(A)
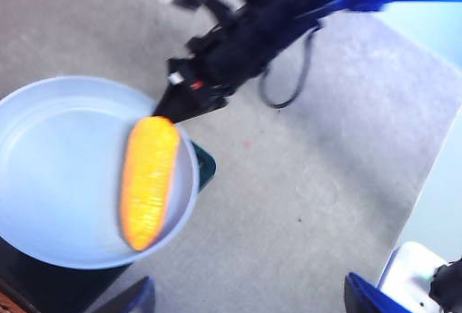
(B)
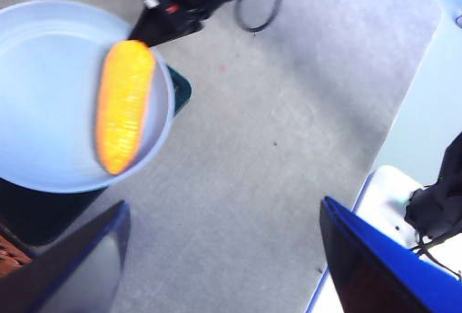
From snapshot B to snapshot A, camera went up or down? Up
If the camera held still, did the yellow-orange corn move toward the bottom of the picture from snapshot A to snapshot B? No
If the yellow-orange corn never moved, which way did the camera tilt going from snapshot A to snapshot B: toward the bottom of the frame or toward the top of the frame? Toward the bottom of the frame
